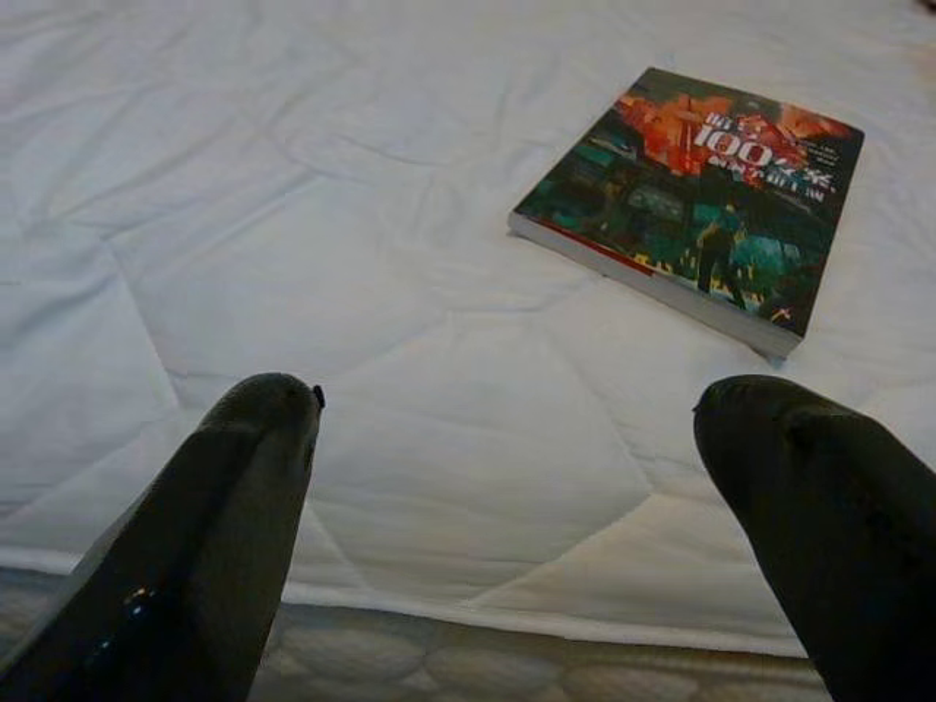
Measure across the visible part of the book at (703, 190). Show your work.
Physical span: about 14.1 cm
Edge pixels: (585, 133), (830, 251)
Apparent span = sqrt((830 - 585)^2 + (251 - 133)^2) = 272 px
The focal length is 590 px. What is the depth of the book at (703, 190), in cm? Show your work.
Depth = focal length * physical span / apparent span = 590 * 14.1 / 272 = 30.6 cm
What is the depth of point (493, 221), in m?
0.295
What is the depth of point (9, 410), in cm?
22.6
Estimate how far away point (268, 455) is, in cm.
7.7
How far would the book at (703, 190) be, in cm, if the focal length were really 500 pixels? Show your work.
Depth = focal length * physical span / apparent span = 500 * 14.1 / 272 = 25.9 cm
